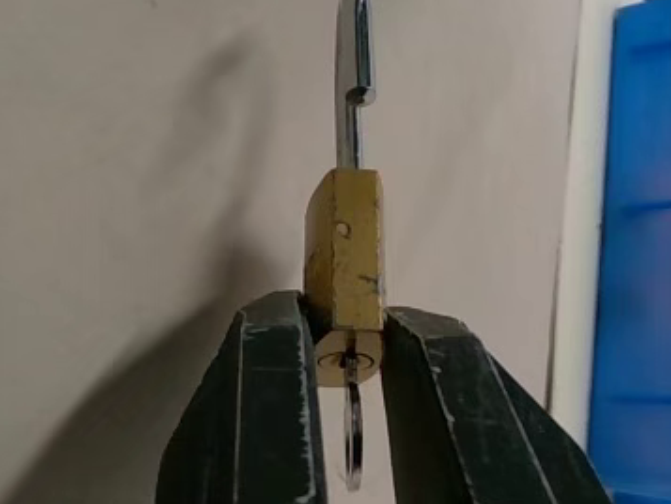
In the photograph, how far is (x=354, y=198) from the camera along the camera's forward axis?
4.12 inches

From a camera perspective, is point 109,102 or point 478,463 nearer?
point 478,463

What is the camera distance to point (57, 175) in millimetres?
87

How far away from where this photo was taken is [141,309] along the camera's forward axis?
0.10 meters

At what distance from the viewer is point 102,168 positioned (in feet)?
0.31

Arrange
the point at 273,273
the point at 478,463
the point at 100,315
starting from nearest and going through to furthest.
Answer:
the point at 478,463
the point at 100,315
the point at 273,273

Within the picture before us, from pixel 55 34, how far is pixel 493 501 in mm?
71

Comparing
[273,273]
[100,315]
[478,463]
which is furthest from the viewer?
[273,273]

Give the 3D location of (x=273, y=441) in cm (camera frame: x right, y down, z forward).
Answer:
(-0.6, 1.7, 6.7)

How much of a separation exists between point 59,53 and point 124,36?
13 millimetres

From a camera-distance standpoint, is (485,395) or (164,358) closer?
(485,395)

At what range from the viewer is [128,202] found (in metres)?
0.10

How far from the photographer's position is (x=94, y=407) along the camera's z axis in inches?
3.51

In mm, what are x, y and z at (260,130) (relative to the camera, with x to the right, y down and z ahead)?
(-13, -20, 126)

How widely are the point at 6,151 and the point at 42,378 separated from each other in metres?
0.03

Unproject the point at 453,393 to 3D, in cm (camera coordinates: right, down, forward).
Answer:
(1.2, 1.4, 7.5)

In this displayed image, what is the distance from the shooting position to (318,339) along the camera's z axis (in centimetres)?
9.7

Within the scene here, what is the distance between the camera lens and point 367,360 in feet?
0.33

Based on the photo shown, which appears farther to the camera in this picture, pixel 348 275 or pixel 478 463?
pixel 348 275

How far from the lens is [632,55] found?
1.718 feet

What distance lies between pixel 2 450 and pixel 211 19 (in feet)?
0.23

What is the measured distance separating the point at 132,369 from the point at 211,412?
0.03 m
